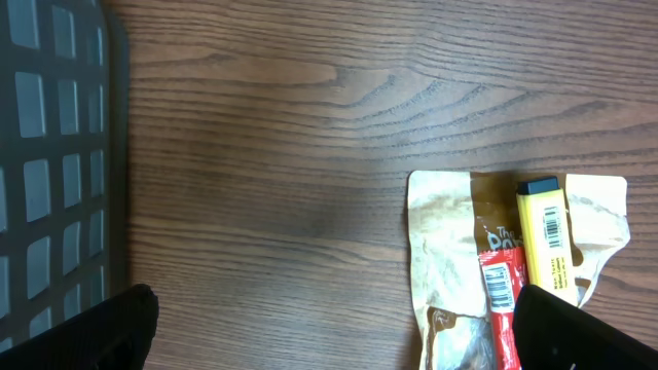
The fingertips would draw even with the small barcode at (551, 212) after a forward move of 10.4 cm.
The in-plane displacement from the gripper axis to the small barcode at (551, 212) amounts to 13.7 cm right and 3.2 cm down.
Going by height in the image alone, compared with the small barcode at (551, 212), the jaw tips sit lower.
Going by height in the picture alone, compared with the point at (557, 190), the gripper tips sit lower.
